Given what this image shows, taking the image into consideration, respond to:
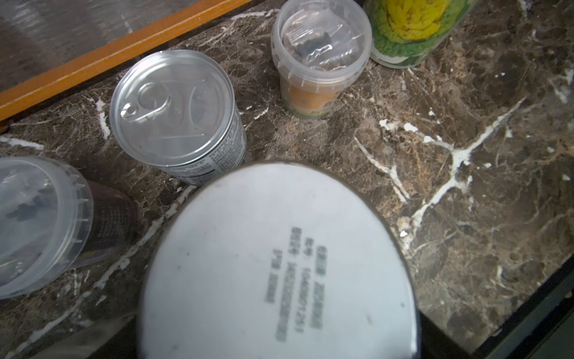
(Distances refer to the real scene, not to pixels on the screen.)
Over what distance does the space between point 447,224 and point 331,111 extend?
0.451ft

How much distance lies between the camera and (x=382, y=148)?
0.187m

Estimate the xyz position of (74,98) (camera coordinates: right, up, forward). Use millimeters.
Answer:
(-194, 67, 188)

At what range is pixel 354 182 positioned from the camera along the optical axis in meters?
0.180

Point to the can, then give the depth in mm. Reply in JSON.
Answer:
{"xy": [174, 115], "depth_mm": 126}

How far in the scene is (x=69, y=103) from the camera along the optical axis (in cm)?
18.7

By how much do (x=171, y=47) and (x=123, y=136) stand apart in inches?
5.27

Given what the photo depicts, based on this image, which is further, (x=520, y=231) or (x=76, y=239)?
(x=520, y=231)

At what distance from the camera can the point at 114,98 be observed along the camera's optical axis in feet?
0.402

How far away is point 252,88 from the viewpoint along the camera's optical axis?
197mm

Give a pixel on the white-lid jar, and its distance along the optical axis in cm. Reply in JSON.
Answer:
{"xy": [279, 264], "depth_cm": 6.0}

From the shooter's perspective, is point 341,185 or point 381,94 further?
point 381,94

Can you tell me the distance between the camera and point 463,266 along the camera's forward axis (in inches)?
6.54

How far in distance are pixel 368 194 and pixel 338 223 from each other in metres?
0.127

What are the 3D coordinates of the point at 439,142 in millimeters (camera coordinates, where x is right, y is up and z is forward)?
(150, 28, 191)

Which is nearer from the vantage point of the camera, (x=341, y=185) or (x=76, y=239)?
(x=341, y=185)

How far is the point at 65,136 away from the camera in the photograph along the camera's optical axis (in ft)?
0.591

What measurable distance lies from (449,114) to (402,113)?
0.047 meters

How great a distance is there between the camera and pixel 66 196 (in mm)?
106
